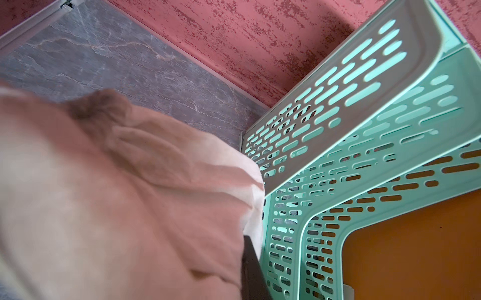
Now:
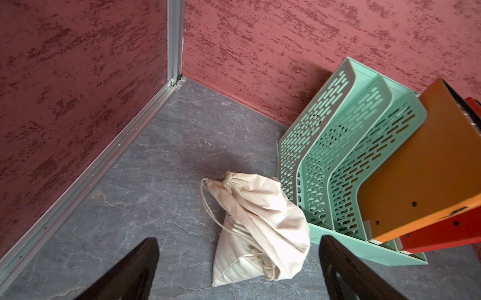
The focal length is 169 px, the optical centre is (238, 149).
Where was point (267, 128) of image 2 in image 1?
[232, 108]
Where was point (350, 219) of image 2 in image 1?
[325, 276]
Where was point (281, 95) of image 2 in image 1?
[258, 55]
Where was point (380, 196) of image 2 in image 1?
[381, 267]
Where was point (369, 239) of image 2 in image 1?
out of view
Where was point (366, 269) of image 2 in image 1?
on the gripper
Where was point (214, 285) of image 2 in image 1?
out of view
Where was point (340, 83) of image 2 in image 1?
[380, 55]
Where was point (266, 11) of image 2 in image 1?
out of view
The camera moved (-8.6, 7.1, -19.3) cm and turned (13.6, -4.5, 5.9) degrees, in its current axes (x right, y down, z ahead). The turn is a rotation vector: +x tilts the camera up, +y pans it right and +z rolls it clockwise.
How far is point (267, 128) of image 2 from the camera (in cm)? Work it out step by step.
In image 1: (232, 108)
Lens distortion: small
Without the rotation = (232, 108) rotated by (-13.6, 4.5, -5.9) degrees = (243, 149)
Disparity in x = 243 - 267 = -24 px
Pixels from centre = 243 - 238 = 5 px
Depth = (focal length * move right - pixels from centre * move ahead) / disparity = (169 * (-8.6) - 5 * (-19.3)) / (-24) = (-1453.4 - (-96.5)) / (-24) = -1356.9 / (-24) = 56.5 cm
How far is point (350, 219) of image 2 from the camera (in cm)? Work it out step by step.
In image 1: (325, 276)
Lens distortion: small, but non-square pixels can throw off triangulation
Estimated depth: about 39.3 cm
